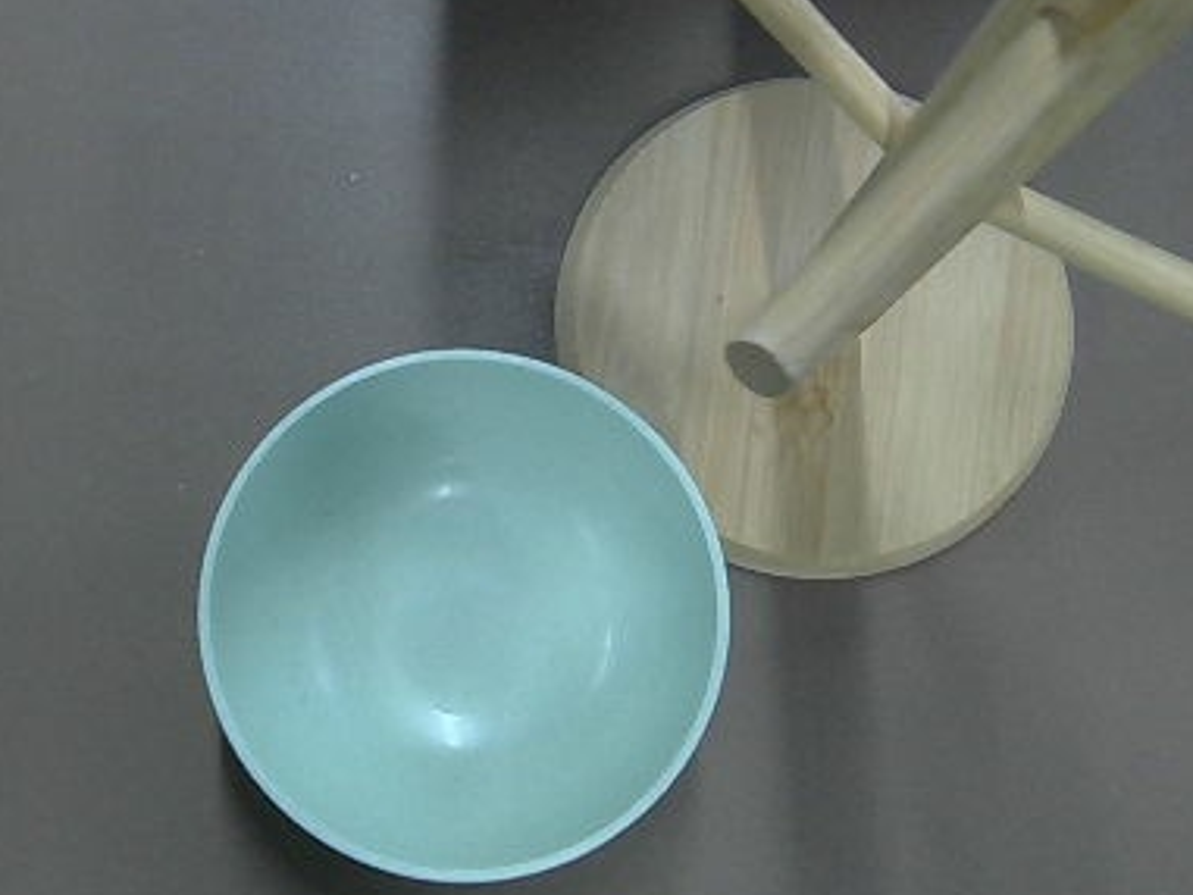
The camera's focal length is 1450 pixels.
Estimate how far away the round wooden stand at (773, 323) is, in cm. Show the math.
Actual size: about 14.8 cm
Edges: (593, 195), (1011, 493)
Apparent size = sqrt((1011 - 593)^2 + (493 - 195)^2) = 513 px
Depth = focal length * actual size / apparent size = 1450 * 14.8 / 513 = 41.8 cm
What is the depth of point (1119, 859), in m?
0.403
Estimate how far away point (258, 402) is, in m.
0.435
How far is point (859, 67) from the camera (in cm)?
29.4
